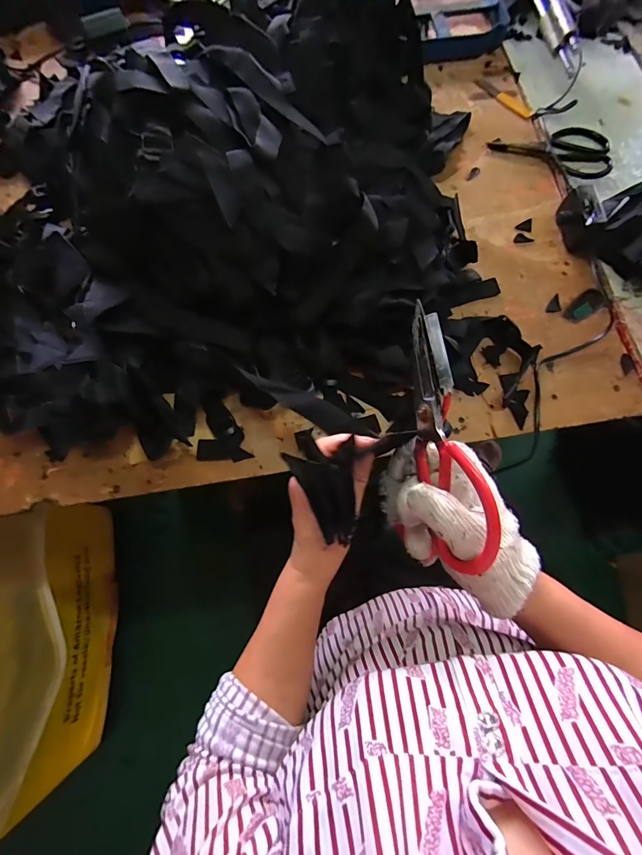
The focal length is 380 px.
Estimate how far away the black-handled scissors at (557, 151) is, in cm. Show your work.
Edges: (497, 138), (608, 174)
True size parallel to the image plane ≈ 17.5 cm
Size in pixels = sqrt((608 - 497)^2 + (174 - 138)^2) = 117 px
Distance from the camera = focal length * true size / size in pixels = 380 * 17.5 / 117 = 56.8 cm
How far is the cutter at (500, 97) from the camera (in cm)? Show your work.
Edges: (476, 80), (533, 118)
True size parallel to the image plane ≈ 10.9 cm
Size in pixels = sqrt((533 - 476)^2 + (118 - 80)^2) = 69 px
Distance from the camera = focal length * true size / size in pixels = 380 * 10.9 / 69 = 60.0 cm
